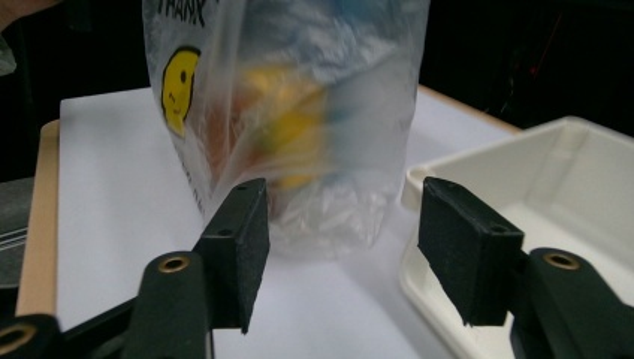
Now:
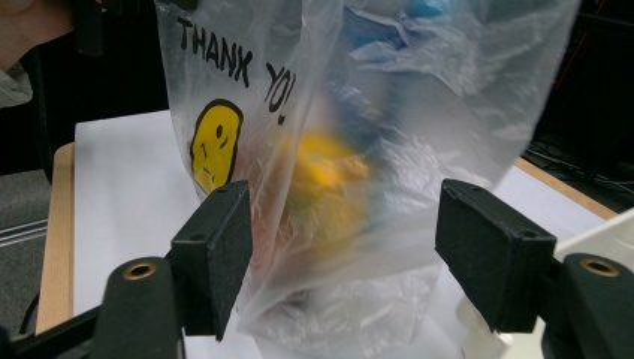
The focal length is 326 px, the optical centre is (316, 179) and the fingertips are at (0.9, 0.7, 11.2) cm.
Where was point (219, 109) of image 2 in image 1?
[180, 57]
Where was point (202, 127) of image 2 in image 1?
[168, 78]
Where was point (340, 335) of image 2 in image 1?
[301, 237]
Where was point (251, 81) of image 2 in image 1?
[206, 20]
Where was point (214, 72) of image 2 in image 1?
[179, 25]
